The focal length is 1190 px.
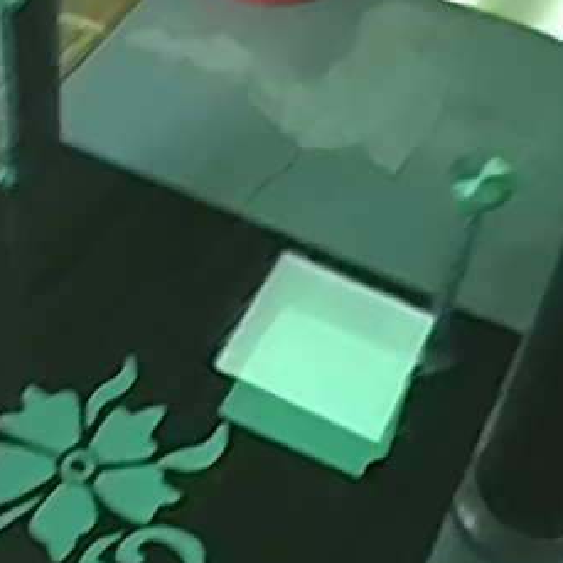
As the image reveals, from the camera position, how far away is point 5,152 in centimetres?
79.3

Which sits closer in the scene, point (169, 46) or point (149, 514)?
point (149, 514)

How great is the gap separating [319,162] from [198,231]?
465mm

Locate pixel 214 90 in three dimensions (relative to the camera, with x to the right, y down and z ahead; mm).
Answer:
(-76, -219, 1346)

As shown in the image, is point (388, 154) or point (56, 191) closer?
point (56, 191)

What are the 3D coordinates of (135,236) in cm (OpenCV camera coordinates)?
(-10.5, -3.2, 84.8)

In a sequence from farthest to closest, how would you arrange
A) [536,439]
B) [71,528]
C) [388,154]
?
[388,154], [536,439], [71,528]

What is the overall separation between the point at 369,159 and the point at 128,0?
45.9 centimetres

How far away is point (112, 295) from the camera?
858mm

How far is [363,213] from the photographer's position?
1290 mm

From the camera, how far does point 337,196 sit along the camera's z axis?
1.29m

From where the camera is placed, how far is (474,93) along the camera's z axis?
1474 mm

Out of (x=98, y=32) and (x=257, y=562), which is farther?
(x=98, y=32)

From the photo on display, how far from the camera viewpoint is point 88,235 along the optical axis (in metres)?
0.85

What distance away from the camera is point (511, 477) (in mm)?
955

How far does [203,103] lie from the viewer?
1.36 meters

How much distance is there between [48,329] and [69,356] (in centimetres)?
2.6

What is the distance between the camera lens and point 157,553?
0.64 meters

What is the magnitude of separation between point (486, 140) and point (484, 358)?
62.8cm

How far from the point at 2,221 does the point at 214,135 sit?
0.54 meters

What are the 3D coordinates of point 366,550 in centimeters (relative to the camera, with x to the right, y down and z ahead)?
(5.6, 18.0, 82.6)

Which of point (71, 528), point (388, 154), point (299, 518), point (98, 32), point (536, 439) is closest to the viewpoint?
point (71, 528)

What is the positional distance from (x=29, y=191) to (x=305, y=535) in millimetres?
310
